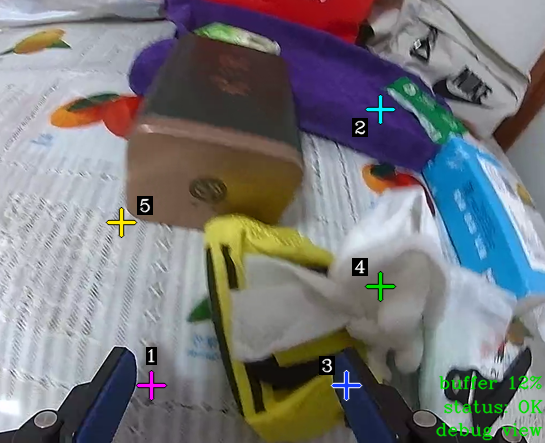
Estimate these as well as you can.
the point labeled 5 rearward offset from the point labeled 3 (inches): 2.5
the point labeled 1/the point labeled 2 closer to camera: point labeled 1
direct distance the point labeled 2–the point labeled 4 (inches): 11.0
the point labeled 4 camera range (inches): 5.4
